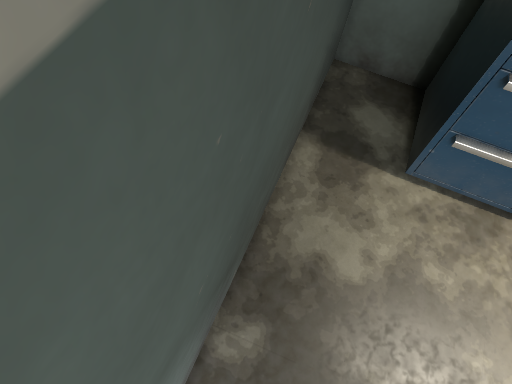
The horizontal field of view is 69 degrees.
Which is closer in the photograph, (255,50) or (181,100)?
(181,100)

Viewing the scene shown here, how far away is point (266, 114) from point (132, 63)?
0.417 m

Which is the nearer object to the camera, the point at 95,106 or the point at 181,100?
the point at 95,106

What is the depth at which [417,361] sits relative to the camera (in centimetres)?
104.2

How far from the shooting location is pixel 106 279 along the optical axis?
0.253m

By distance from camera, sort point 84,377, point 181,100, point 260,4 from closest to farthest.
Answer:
point 181,100 → point 84,377 → point 260,4

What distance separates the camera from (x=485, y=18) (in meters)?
1.136

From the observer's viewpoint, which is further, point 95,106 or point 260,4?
point 260,4

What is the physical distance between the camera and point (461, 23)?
1318mm

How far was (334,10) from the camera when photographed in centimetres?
93.5

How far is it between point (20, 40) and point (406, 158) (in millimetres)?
1428

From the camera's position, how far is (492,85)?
970 mm

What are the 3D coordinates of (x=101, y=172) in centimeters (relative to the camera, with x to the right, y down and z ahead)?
(-8.1, -1.0, 19.5)

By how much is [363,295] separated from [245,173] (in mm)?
700

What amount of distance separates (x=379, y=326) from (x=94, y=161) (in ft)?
3.528

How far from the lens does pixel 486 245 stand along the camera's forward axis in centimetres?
124.2

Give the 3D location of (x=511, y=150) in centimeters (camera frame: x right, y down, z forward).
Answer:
(75.7, -12.3, 110.6)

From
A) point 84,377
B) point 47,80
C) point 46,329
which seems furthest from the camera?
point 84,377

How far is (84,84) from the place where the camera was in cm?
15.7

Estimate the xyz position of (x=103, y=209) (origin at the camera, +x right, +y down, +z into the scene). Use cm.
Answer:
(-8.7, 1.0, 21.2)

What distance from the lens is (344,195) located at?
129.1cm

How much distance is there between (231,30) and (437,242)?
1.159m

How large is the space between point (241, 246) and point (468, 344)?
721 mm
